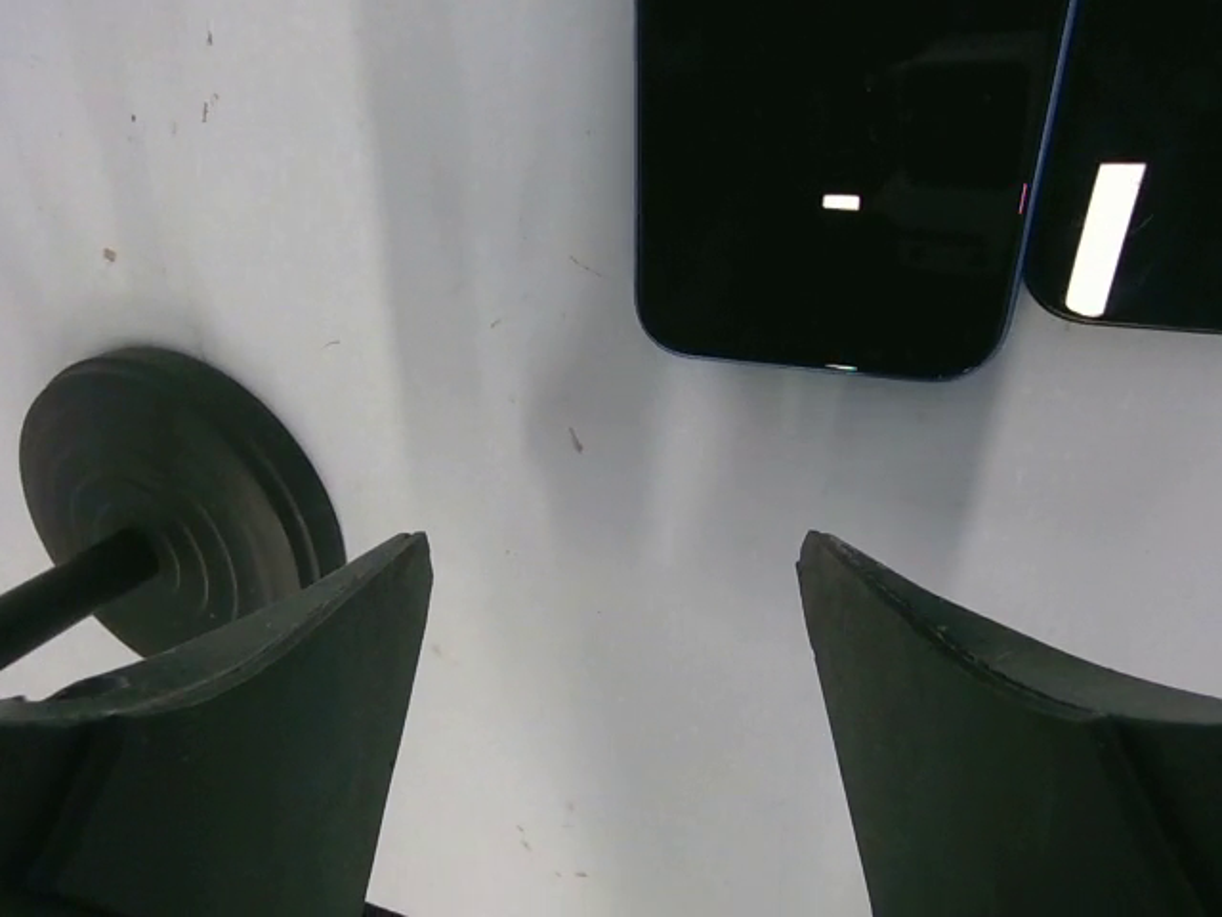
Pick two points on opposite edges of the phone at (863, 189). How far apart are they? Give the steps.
Physical span ≈ 6.9 cm
Opposite edges: (638, 189), (1030, 189)
Span in the image = 1030 - 638 = 392 px
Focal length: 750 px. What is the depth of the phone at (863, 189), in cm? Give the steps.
Depth = focal length · physical span / span in the image = 750 · 6.9 / 392 = 13.2 cm
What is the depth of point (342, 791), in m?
0.10
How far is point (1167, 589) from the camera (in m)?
0.15
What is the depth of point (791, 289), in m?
0.14
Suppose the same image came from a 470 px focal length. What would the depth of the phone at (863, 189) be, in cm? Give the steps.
Depth = focal length · physical span / span in the image = 470 · 6.9 / 392 = 8.3 cm
